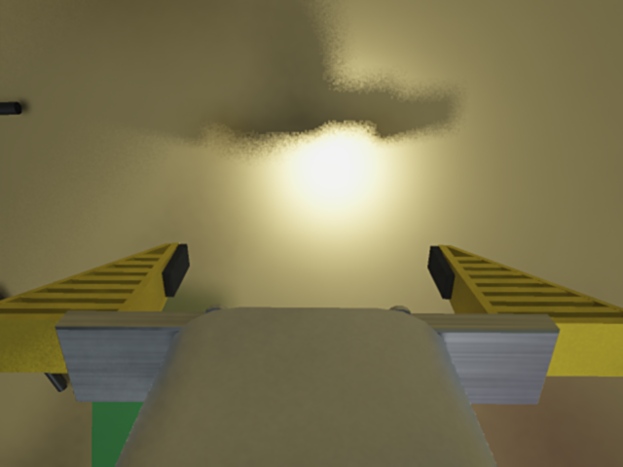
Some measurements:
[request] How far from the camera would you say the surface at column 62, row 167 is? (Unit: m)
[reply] 0.198 m
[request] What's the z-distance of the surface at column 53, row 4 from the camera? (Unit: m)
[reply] 0.173 m
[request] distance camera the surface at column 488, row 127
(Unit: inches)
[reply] 7.7 in
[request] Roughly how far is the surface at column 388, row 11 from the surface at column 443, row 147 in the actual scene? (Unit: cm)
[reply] 6.2 cm
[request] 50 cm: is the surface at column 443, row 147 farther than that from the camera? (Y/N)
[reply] N
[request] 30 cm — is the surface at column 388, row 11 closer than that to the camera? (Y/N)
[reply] Y
